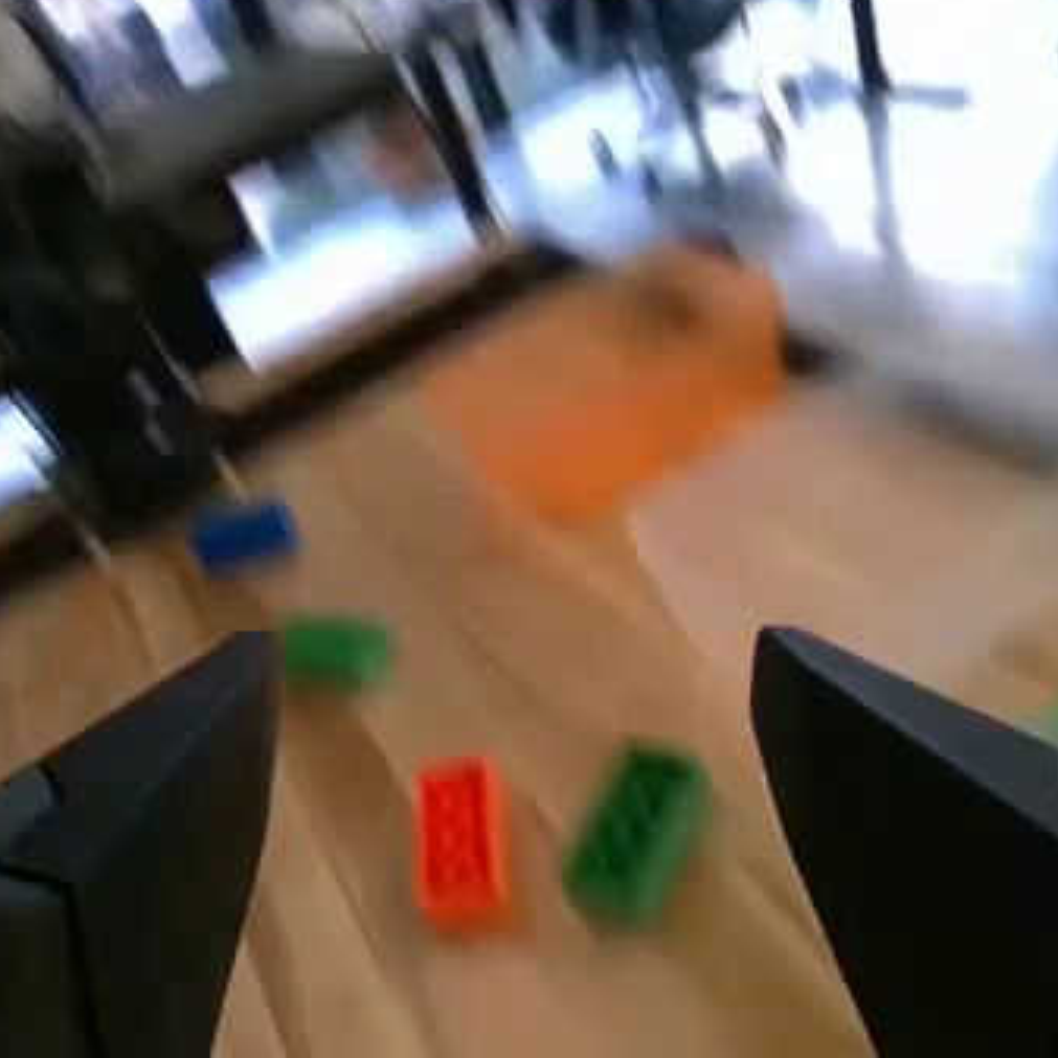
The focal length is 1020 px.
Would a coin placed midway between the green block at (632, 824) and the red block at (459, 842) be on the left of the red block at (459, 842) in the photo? no
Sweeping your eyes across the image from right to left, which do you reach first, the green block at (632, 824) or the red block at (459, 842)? the green block
